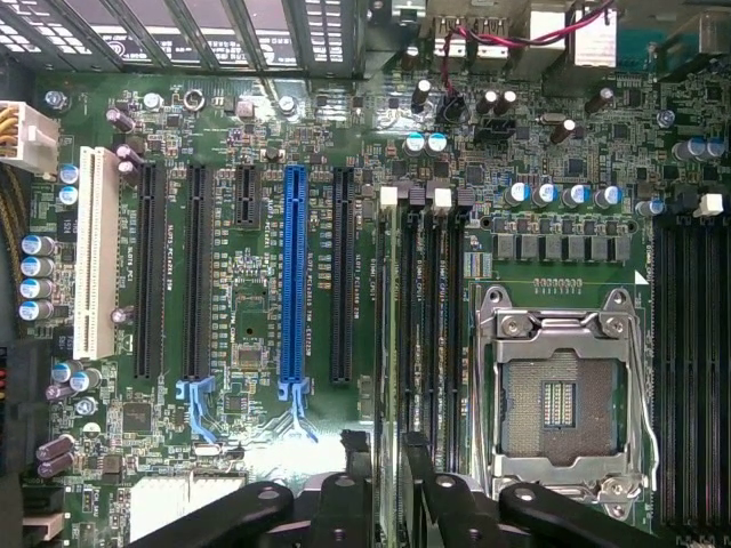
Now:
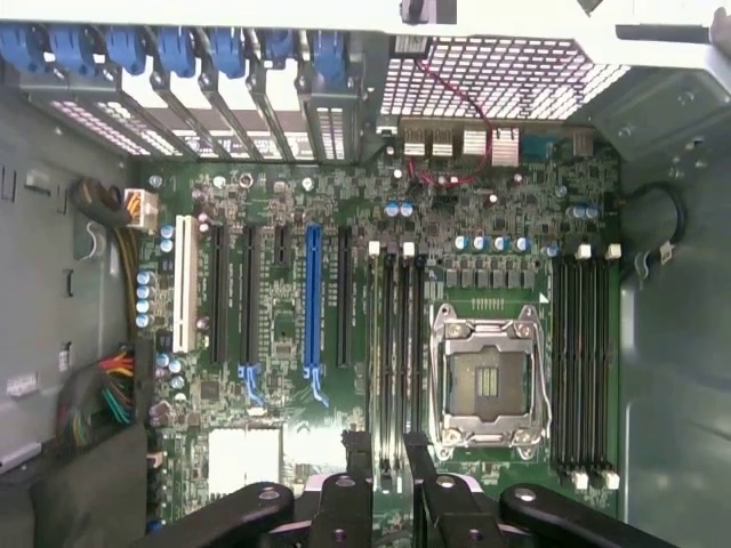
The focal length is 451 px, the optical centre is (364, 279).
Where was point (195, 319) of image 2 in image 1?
[114, 308]
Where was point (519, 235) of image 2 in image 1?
[604, 184]
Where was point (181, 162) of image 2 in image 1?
[96, 72]
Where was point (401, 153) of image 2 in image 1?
[428, 59]
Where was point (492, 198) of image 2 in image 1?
[568, 124]
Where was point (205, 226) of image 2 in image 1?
[127, 165]
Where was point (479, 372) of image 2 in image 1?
[546, 390]
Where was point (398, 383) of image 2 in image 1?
[424, 406]
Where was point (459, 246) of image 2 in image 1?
[518, 197]
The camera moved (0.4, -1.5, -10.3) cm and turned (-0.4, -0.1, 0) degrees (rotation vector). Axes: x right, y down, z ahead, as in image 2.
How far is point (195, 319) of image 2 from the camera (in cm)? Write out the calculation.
Match in image 1: (114, 308)
Lens distortion: small
Without the rotation = (114, 308) rotated by (0.4, 0.1, 0) degrees = (115, 305)
Disparity in x = 115 − 195 = -80 px
Pixels from centre = 115 − 364 = -249 px
Depth = (focal length × move right − pixels from centre × move ahead) / disparity = (451 × 0.4 − (-249) × (-10.3)) / (-80) = (180.4 − 2564.7) / (-80) = -2384.3 / (-80) = 29.8 cm
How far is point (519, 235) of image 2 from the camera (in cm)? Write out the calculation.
Match in image 1: (604, 184)
Lens distortion: small
Without the rotation = (604, 184) rotated by (0.4, 0.1, 0) degrees = (605, 181)
Disparity in x = 605 − 519 = 86 px
Pixels from centre = 605 − 364 = 241 px
Depth = (focal length × move right − pixels from centre × move ahead) / disparity = (451 × 0.4 − 241 × (-10.3)) / 86 = (180.4 − (-2482.3)) / 86 = 2662.7 / 86 = 31.0 cm
